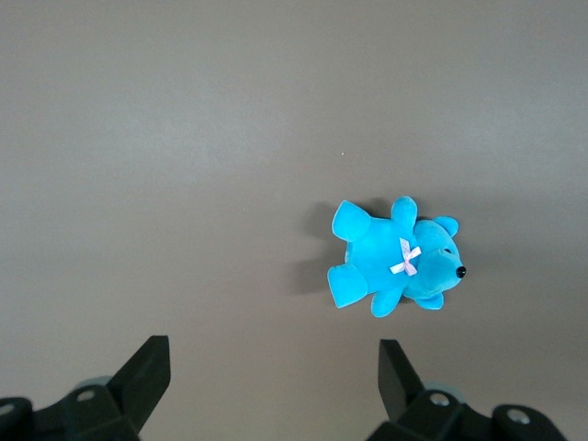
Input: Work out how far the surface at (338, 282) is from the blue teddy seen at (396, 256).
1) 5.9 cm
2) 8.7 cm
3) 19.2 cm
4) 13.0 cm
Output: 2
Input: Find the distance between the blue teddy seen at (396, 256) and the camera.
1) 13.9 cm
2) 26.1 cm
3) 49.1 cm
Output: 3
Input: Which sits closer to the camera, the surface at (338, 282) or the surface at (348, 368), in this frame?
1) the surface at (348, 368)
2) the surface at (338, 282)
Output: 2
